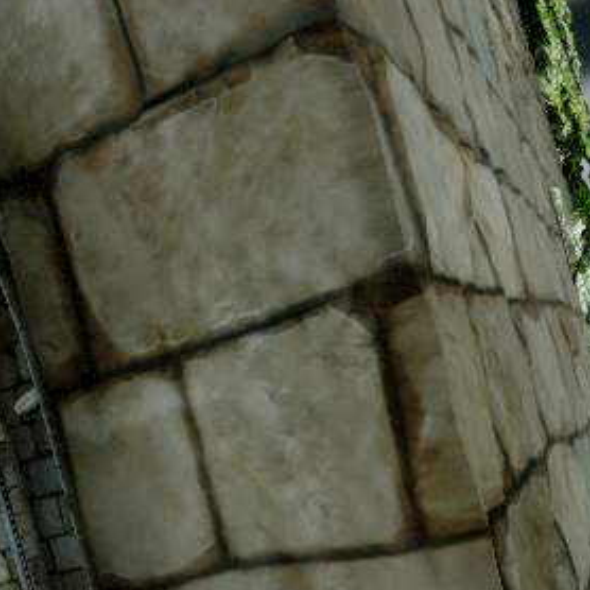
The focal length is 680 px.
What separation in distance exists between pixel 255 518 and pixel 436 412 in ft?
1.08

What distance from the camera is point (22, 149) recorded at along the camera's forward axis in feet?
4.09

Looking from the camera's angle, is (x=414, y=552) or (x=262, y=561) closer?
(x=414, y=552)

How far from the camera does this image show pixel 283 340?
0.99 meters

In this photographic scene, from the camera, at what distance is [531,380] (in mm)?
1491

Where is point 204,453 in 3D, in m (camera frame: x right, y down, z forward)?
(-0.14, 0.25, 1.05)

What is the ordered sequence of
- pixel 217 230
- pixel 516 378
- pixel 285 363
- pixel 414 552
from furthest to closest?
pixel 516 378 → pixel 217 230 → pixel 285 363 → pixel 414 552

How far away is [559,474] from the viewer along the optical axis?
1.47 m

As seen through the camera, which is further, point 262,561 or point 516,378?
point 516,378

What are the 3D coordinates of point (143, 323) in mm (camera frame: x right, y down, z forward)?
(-241, 53, 1114)

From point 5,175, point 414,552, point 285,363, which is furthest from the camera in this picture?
point 5,175

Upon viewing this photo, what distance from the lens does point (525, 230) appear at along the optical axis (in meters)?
2.05

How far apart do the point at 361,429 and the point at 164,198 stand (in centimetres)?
47

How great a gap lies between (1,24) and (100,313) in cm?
52

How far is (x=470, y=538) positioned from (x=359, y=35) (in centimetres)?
72

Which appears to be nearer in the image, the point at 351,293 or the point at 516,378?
the point at 351,293

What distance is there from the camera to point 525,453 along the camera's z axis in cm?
124

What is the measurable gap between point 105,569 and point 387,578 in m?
0.53

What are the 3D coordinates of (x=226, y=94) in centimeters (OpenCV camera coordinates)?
(-10, -28, 106)

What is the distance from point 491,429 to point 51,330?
76 cm

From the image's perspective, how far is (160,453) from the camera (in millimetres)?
1083

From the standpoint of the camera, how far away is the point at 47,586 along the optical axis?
243 inches

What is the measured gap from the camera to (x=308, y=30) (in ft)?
3.28
